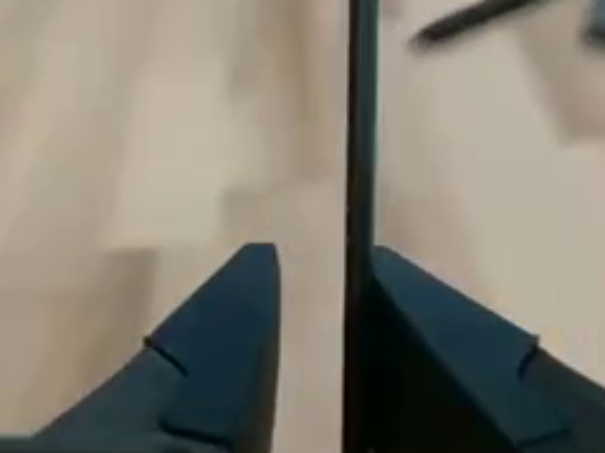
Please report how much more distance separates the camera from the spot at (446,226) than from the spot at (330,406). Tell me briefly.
by 0.054m
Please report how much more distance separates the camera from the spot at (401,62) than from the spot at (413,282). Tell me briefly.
by 0.286m
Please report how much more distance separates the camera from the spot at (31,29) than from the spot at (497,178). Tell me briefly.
by 0.103m
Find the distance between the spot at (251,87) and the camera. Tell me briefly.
Depth: 0.368m.
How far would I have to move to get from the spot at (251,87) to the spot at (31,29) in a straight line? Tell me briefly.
Just about 0.137m.
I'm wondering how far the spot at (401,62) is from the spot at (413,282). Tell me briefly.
Somewhere around 0.300m.
